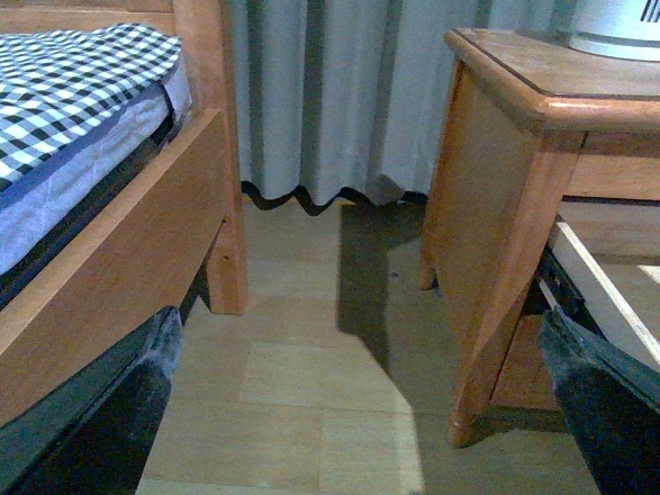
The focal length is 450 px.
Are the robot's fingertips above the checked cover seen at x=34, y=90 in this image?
No

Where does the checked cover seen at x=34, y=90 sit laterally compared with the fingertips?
Left: 0.22 m

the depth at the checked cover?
0.33 m

